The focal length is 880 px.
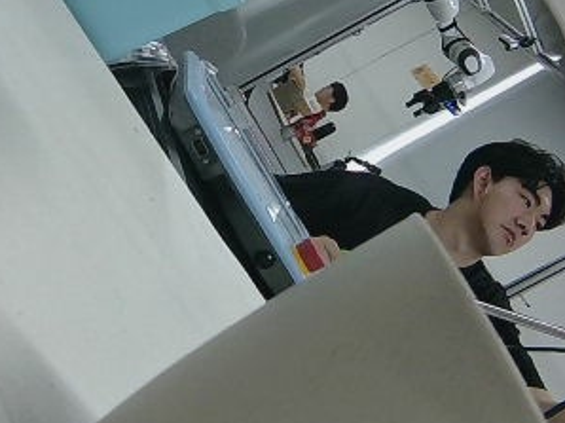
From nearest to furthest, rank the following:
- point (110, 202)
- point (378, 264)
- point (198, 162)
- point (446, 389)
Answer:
1. point (446, 389)
2. point (378, 264)
3. point (110, 202)
4. point (198, 162)

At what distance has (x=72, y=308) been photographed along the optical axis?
0.923 feet

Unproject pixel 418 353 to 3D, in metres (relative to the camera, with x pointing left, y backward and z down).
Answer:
(-0.025, -0.167, 0.026)

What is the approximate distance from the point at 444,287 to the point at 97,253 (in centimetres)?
18.7

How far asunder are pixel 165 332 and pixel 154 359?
29 millimetres

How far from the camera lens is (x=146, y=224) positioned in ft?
1.370

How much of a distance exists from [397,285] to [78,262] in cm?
15.7

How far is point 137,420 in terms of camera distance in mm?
192

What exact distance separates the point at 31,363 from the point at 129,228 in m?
0.153

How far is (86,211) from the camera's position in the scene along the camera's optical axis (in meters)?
0.340

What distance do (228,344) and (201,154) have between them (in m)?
0.516

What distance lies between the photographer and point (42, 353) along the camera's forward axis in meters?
0.246

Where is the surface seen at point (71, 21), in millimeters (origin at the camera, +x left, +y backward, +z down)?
(115, -466, -103)

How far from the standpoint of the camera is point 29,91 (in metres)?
0.343

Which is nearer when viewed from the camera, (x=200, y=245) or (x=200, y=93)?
(x=200, y=245)

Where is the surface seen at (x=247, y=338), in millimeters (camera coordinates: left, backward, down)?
(8, -190, 27)

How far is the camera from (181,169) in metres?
0.675

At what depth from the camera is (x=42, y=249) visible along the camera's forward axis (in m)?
0.280

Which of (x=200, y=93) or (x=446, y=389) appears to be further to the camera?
(x=200, y=93)

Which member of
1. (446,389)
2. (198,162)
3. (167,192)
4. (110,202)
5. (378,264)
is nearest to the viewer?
(446,389)

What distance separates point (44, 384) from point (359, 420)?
0.350 feet

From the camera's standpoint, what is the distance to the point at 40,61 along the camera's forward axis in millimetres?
377

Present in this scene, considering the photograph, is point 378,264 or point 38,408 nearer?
point 378,264
